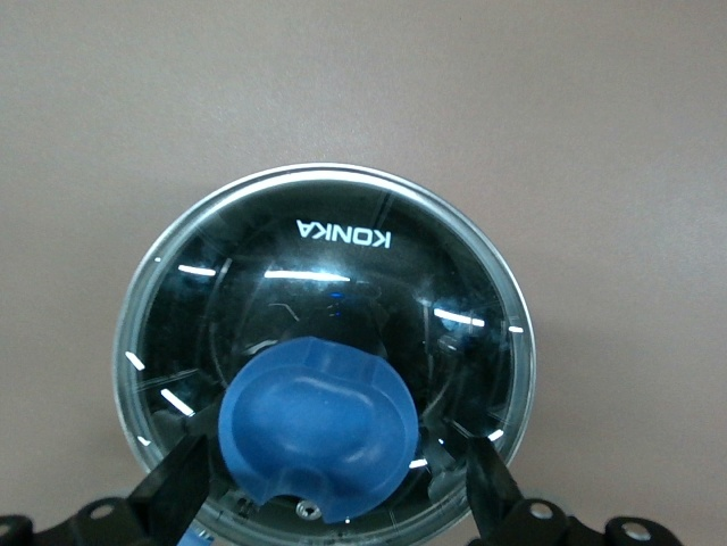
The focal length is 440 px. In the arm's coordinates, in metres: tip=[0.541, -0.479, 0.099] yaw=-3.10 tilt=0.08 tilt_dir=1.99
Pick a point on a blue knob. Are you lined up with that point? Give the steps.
Blue knob: at (315, 439)
Spot straight below the gripper: (339, 444)
Gap right in the image ~ -0.005 m
Gap up in the image ~ 0.021 m
Image right, in the arm's axes = (cos(yaw), sin(yaw)) = (cos(-3.10), sin(-3.10)) = (-0.999, -0.042)
Image up, in the arm's axes = (-sin(yaw), cos(yaw)) = (0.042, -0.999)
Move = gap right * image right + gap up * image up = -0.005 * (-0.999, -0.042) + 0.021 * (0.042, -0.999) = (0.006, -0.021) m
New position = tip + move = (0.541, -0.479) + (0.006, -0.021) = (0.547, -0.500) m
Length of the move = sqrt(0.006**2 + (-0.021)**2) = 0.022 m
Lined up (within 0.02 m)? 0.022 >= 0.02, so no
